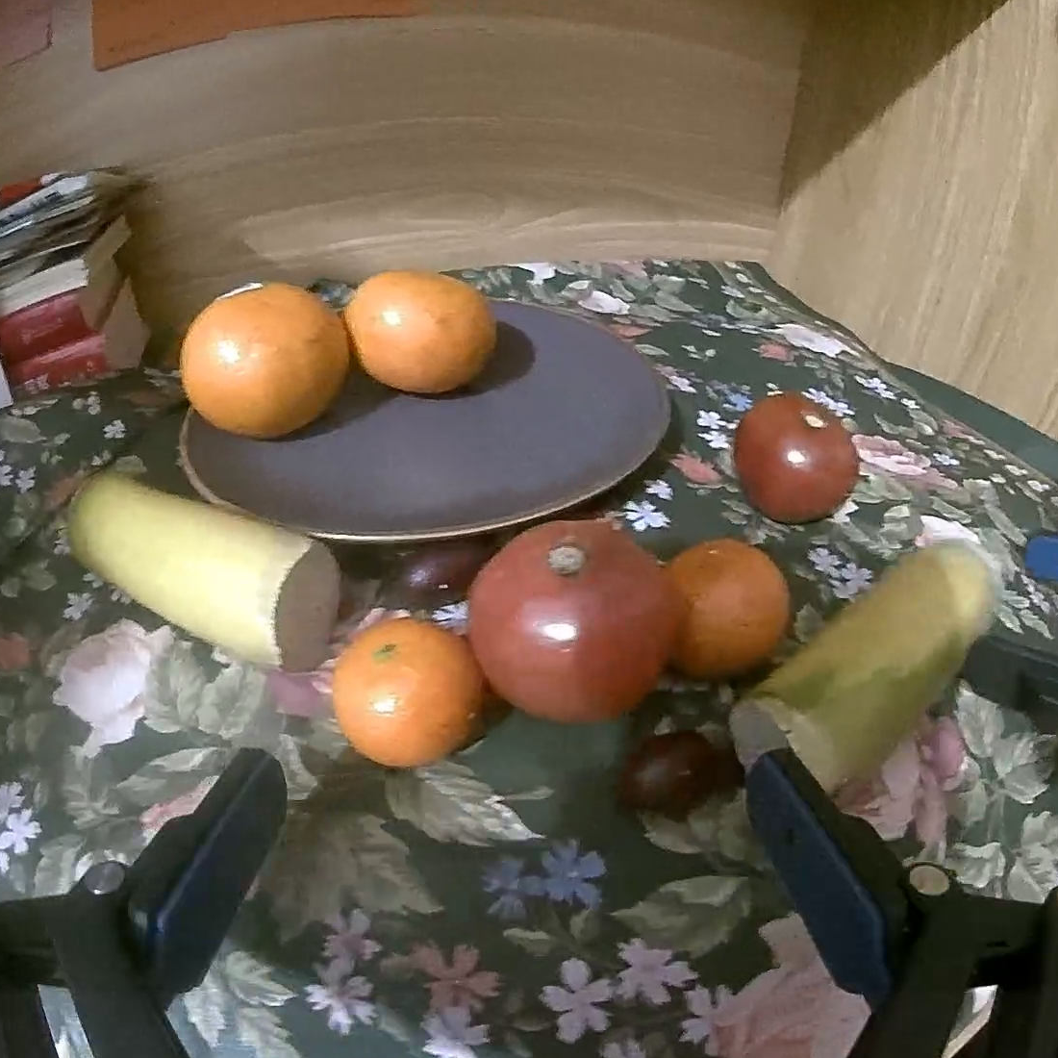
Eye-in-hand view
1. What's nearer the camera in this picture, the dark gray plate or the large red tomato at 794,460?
the large red tomato
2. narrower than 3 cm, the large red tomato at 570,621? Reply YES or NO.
NO
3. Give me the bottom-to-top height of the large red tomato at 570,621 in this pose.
3.6 cm
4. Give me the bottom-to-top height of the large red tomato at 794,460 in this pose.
3.6 cm
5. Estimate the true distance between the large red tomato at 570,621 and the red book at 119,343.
31.3 cm
